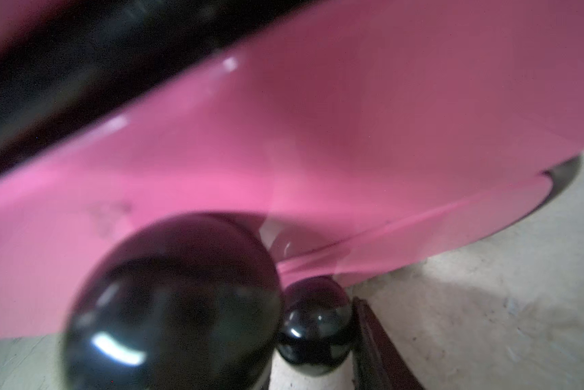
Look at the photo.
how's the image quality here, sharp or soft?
It's soft and blurry overall, with bright glare spots on the shiny parts.
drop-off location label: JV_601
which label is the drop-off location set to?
JV_601
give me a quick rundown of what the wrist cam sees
A large glossy pink surface fills most of the view, with a dark bar across the upper left. Two shiny black rounded objects, one bigger than the other, sit near the bottom. A pale, whitish surface shows at the lower right.
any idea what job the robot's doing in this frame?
Unclear, maybe approaching a pink surface
